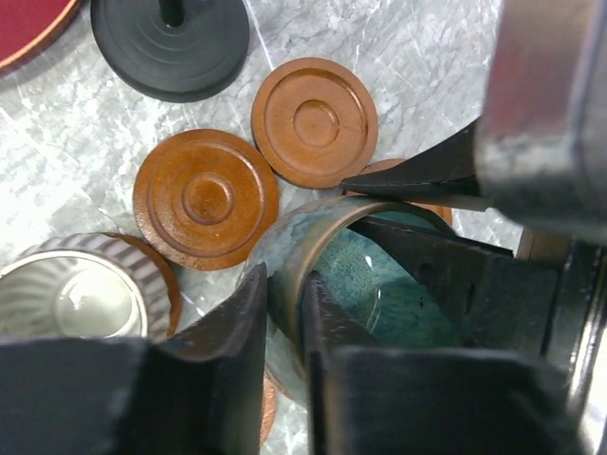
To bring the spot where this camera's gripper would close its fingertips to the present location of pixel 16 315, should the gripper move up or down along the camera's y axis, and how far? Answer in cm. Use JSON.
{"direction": "down", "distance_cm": 3.4}

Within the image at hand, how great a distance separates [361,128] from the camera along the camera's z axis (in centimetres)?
32.0

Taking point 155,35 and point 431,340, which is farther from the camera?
point 155,35

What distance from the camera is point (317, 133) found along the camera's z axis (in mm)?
312

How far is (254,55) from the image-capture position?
0.31m

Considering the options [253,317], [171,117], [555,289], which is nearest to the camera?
[555,289]

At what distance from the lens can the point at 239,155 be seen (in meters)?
0.29

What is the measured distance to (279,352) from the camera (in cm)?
13.5

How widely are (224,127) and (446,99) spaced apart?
0.696ft

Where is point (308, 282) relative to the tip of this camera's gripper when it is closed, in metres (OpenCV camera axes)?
(0.008, 0.000, -0.026)

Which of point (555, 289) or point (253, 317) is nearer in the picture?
point (555, 289)

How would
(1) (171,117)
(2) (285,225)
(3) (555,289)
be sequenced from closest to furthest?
(3) (555,289)
(2) (285,225)
(1) (171,117)

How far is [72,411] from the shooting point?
0.099 feet

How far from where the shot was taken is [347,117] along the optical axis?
318 mm

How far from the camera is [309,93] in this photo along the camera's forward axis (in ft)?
1.01

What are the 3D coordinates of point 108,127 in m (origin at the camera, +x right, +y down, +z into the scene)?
(-0.145, -0.077, 0.277)

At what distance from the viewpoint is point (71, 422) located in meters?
0.03

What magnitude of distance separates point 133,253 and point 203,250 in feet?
0.22

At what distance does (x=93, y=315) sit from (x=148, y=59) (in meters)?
0.19

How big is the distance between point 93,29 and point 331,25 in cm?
18.9

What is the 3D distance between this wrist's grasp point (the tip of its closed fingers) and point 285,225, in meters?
0.02

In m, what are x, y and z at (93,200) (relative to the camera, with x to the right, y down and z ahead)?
(-0.155, -0.022, 0.274)

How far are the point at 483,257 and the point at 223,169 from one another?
9.52 inches

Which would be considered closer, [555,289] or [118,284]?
[555,289]

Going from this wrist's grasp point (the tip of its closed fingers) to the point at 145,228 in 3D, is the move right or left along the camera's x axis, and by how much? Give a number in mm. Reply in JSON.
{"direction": "left", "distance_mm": 110}

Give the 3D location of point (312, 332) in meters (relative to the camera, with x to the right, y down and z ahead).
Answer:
(0.002, 0.023, 0.082)

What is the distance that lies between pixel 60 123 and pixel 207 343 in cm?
27.0
